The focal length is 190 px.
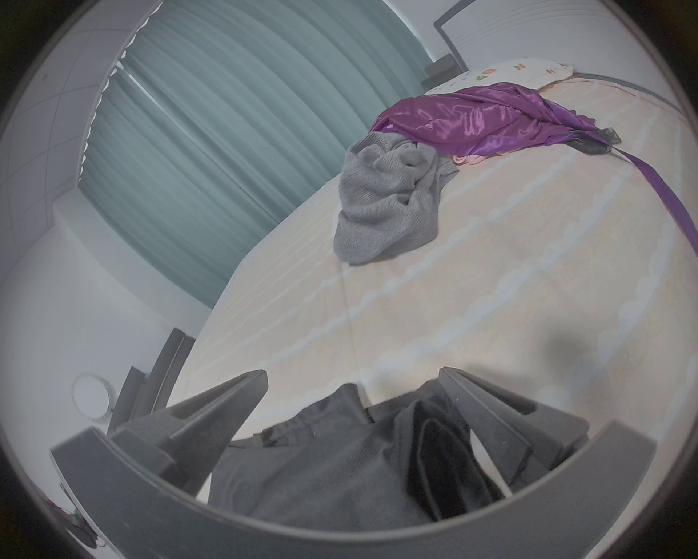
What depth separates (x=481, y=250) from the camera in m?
0.15

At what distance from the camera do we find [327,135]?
1.11 meters

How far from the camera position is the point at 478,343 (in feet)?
0.35

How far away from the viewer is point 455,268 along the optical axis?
15.6 cm

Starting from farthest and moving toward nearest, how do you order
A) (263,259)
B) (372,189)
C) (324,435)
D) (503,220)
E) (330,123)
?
(330,123) → (263,259) → (372,189) → (503,220) → (324,435)

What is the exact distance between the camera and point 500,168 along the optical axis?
190 millimetres

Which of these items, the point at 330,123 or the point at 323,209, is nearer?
the point at 323,209

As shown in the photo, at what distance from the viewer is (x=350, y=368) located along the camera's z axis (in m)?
0.16

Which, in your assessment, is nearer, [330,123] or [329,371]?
[329,371]

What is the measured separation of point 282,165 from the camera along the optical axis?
122.1cm

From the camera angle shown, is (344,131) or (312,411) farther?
(344,131)

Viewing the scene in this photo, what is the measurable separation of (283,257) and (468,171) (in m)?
0.51

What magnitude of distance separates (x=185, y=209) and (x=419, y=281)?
6.714 feet

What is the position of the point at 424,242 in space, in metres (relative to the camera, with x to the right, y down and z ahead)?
(0.084, -0.041, 0.198)

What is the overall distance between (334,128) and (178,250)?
1951 millimetres

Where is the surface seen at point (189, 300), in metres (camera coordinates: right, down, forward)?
(-2.006, 0.258, 1.927)

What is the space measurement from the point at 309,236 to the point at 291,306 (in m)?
0.26

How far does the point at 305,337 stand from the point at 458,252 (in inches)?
7.98

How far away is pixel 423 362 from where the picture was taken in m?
0.12

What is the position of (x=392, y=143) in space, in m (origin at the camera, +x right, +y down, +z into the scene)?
(0.060, -0.184, 0.216)

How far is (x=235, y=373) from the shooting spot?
298 mm

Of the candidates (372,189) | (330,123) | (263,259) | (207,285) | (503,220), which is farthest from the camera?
(207,285)

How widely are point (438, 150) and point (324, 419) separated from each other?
1.214 ft
